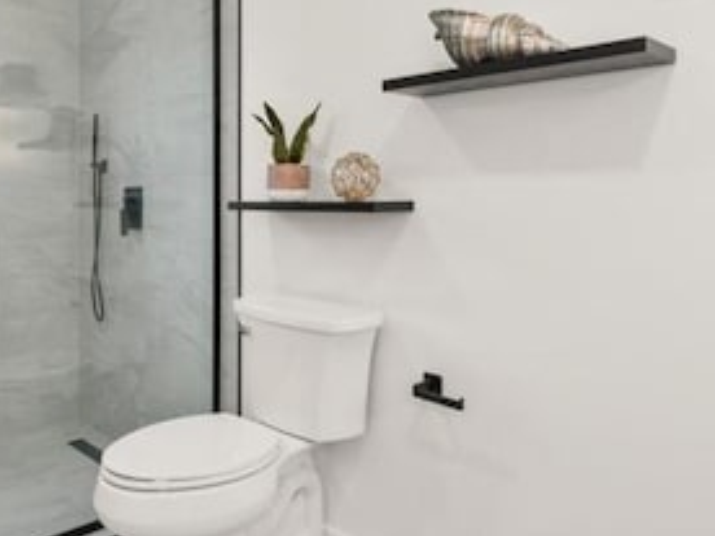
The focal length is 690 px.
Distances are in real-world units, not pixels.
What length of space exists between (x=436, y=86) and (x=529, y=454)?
34.8 inches

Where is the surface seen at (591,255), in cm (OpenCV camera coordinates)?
(48, -4, 163)

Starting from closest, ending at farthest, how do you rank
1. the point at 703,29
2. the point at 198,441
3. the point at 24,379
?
the point at 703,29, the point at 198,441, the point at 24,379

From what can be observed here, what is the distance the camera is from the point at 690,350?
153cm

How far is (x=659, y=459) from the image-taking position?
158 cm

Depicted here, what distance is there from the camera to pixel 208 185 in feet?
7.90

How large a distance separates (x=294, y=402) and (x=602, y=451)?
75 cm

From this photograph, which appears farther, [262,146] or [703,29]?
[262,146]

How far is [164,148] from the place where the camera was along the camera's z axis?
2364 mm

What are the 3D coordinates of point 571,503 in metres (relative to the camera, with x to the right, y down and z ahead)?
(0.45, 0.51, 1.70)

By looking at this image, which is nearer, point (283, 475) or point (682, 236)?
point (682, 236)

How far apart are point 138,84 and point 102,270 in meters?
0.68

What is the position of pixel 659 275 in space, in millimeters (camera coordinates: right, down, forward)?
(584, 7, 1550)

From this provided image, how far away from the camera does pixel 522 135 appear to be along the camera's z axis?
1698 millimetres

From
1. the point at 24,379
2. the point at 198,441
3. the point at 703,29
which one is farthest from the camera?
the point at 24,379

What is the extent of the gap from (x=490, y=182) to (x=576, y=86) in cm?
29

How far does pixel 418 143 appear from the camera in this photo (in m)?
1.88

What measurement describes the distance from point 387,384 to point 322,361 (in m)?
0.22

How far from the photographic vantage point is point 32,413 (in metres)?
2.21

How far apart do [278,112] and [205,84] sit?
362 millimetres

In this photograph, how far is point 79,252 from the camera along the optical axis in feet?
7.41

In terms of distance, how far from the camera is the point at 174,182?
93.8 inches

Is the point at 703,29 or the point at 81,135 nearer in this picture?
the point at 703,29
